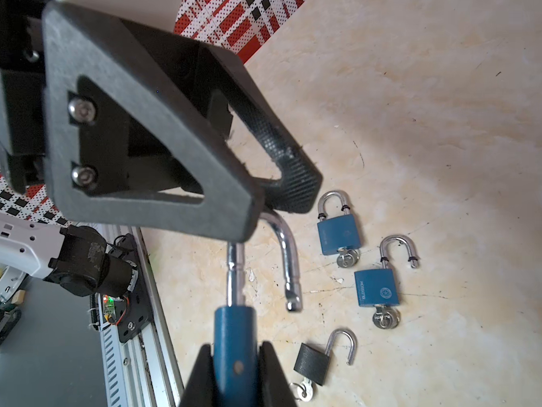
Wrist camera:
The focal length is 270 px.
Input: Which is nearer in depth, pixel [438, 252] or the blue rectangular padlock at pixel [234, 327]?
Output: blue rectangular padlock at pixel [234, 327]
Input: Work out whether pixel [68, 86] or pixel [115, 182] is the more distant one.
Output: pixel [115, 182]
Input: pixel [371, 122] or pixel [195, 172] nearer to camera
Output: pixel [195, 172]
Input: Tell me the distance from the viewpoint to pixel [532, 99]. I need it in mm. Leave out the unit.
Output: 339
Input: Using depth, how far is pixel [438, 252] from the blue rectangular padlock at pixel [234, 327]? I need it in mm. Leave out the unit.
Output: 292
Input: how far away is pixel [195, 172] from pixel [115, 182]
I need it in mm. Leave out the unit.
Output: 46
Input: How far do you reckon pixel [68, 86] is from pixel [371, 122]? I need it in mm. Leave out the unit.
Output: 400
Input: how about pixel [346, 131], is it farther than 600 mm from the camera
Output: no
